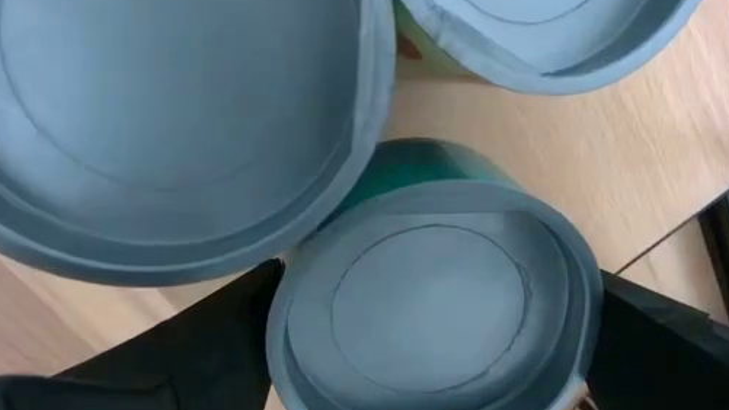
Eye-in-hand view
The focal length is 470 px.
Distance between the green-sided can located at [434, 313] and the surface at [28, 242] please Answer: Measured point to point, the green-sided can located at [434, 313] and the surface at [28, 242] are 6.8 cm apart.
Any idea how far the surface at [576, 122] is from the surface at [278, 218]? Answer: The distance separating the surface at [576, 122] and the surface at [278, 218] is roughly 11.3 cm.
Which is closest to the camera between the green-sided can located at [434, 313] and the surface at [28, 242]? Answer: When the green-sided can located at [434, 313] and the surface at [28, 242] are compared by distance to the camera, the closer is the surface at [28, 242].
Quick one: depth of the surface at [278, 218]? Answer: In this image, the depth of the surface at [278, 218] is roughly 7.2 cm.
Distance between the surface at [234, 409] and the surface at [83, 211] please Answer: The distance separating the surface at [234, 409] and the surface at [83, 211] is roughly 3.9 cm.
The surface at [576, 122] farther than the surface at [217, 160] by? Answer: With the surface at [217, 160] set to zero depth, the surface at [576, 122] sits at 7.5 cm.
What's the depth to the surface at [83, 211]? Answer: The photo places the surface at [83, 211] at a depth of 6.9 cm.
